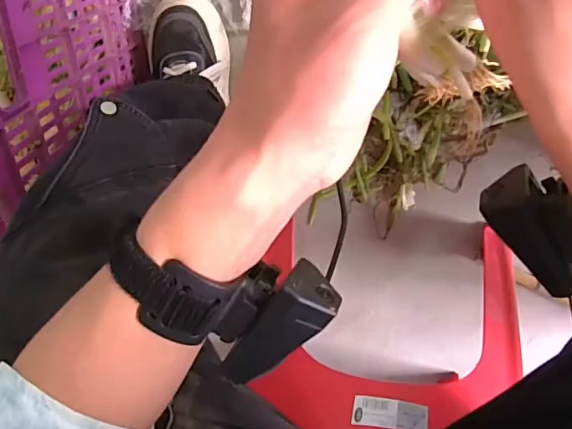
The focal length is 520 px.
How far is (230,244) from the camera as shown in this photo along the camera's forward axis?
21.6cm

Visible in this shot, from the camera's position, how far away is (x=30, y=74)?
1.585 feet

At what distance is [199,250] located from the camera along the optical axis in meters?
0.213

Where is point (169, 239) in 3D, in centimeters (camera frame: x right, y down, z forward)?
(-4.9, 1.0, 21.2)

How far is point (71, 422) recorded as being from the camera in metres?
0.224

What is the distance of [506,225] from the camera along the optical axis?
23.9cm

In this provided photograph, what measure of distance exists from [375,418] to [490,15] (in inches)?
15.38

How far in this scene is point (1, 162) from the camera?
44.4cm

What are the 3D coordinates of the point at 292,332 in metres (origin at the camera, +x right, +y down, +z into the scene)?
(0.003, 0.056, 0.242)

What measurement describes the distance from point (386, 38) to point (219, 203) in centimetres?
9.0

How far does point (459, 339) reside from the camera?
0.932m

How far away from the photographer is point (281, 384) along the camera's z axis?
19.48 inches

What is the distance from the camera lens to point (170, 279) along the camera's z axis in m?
0.215

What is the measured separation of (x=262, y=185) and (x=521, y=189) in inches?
5.01

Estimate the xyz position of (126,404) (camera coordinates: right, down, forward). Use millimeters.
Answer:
(-78, 91, 230)

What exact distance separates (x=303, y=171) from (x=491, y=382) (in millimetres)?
447
